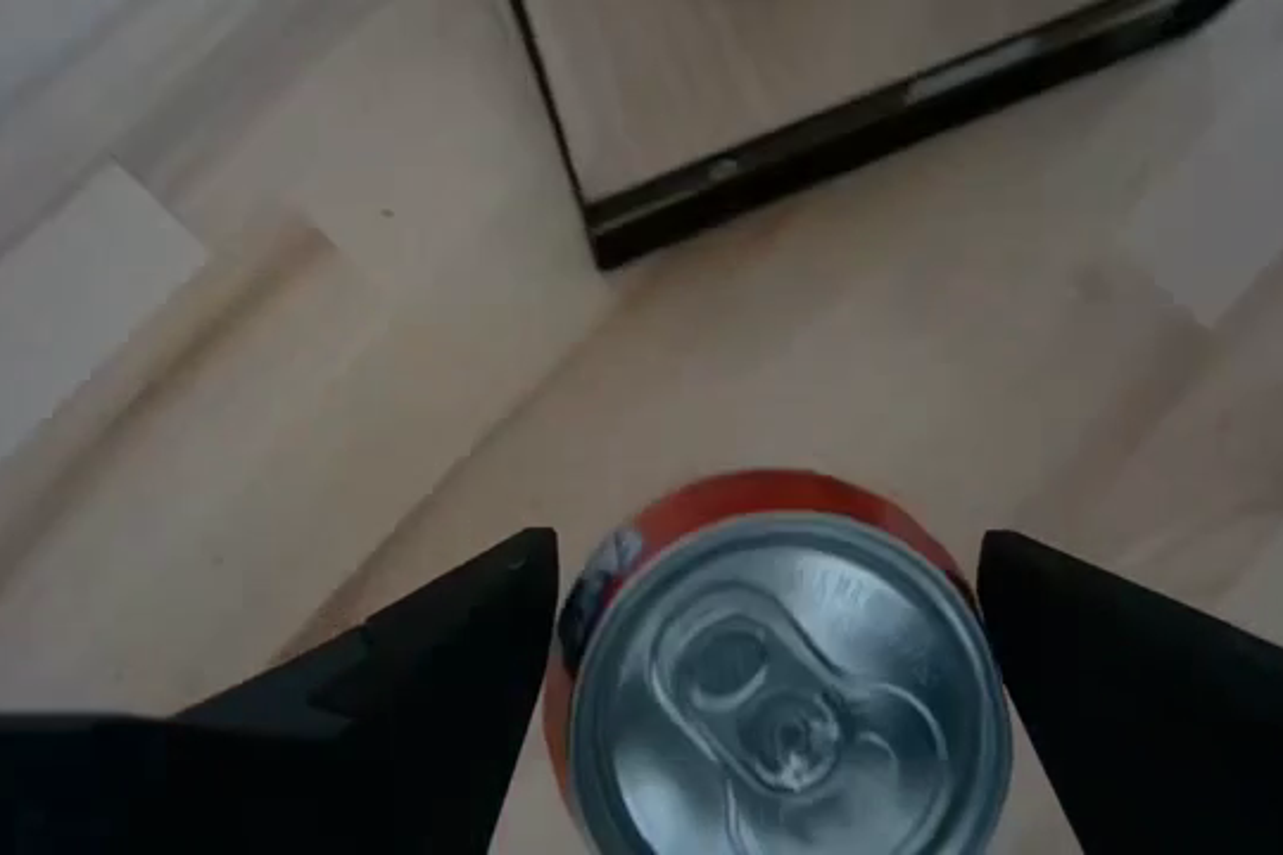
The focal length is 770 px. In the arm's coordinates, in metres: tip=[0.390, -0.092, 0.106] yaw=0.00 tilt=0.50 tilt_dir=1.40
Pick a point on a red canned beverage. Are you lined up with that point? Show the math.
Red canned beverage: at (780, 716)
Where the gripper would land: (774, 569)
Error right in the picture ≈ -0.001 m
Error up in the picture ≈ -0.018 m
Picture right, in the arm's axes = (cos(yaw), sin(yaw)) = (cos(0.00), sin(0.00)) = (1.000, 0.000)
Picture up, in the arm's axes = (-sin(yaw), cos(yaw)) = (0.000, 1.000)
Move = error right × picture right + error up × picture up = -0.001 × (1.000, 0.000) + (-0.018) × (0.000, 1.000) = (-0.001, -0.018) m
Target = tip + move = (0.390, -0.092) + (-0.001, -0.018) = (0.389, -0.110) m
Distance to move = √((-0.001)² + (-0.018)²) = 0.018 m
Lined up (within 0.02 m)? 0.018 < 0.02, so yes
